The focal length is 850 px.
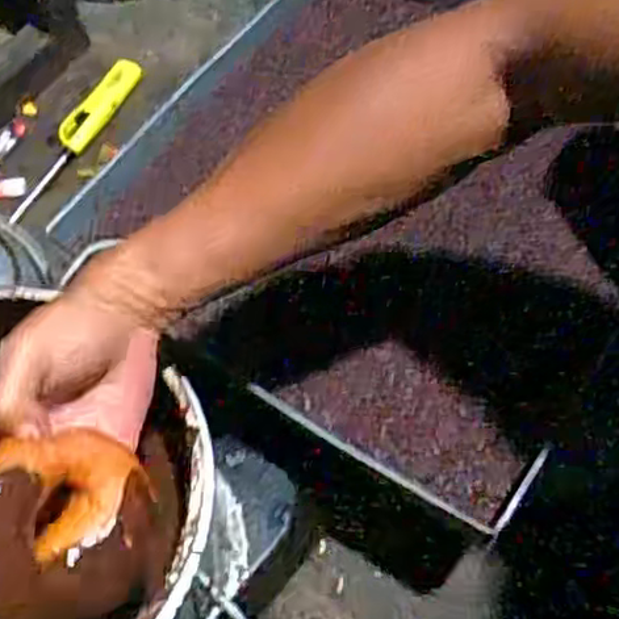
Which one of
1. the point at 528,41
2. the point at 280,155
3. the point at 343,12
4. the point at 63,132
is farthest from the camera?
the point at 63,132

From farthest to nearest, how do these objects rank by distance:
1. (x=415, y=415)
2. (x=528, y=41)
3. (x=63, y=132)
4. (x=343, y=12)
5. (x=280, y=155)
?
(x=63, y=132) > (x=343, y=12) > (x=415, y=415) > (x=280, y=155) > (x=528, y=41)

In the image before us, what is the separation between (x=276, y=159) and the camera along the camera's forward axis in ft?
1.42

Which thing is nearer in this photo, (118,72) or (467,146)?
(467,146)

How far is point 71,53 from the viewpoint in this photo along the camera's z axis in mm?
1091

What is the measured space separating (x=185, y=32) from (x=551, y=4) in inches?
33.92

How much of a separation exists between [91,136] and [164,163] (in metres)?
0.30

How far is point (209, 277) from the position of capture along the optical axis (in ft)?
1.47

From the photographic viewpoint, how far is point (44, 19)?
3.534ft

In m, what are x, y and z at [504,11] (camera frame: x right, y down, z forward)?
(0.091, -0.140, 0.394)

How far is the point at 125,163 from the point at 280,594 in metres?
0.41

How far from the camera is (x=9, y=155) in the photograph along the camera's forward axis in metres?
1.02

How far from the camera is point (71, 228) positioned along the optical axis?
74.4 cm

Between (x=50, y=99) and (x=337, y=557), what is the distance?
0.67 metres

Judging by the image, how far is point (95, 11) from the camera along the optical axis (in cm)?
110.3

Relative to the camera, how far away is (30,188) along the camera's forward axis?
1.00 metres

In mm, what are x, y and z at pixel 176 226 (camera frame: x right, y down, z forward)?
(-70, -44, 447)

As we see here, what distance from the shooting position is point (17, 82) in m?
1.06

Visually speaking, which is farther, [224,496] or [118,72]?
[118,72]

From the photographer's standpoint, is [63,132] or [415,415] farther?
[63,132]

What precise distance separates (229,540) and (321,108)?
0.41m

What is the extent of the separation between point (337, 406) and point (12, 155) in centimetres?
57.9

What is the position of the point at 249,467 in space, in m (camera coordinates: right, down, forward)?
(-0.052, 0.135, 0.735)
